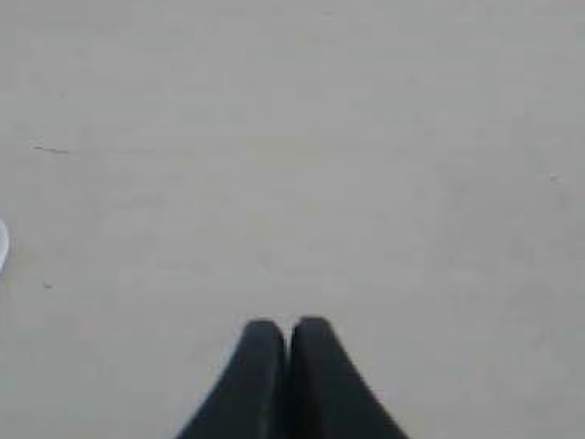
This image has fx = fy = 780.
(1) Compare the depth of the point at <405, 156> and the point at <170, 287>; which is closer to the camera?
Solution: Of the point at <405, 156> and the point at <170, 287>, the camera is closer to the point at <170, 287>.
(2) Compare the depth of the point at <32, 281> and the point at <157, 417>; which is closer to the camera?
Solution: Of the point at <32, 281> and the point at <157, 417>, the camera is closer to the point at <157, 417>.
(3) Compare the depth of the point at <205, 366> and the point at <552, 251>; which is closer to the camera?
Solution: Of the point at <205, 366> and the point at <552, 251>, the camera is closer to the point at <205, 366>.
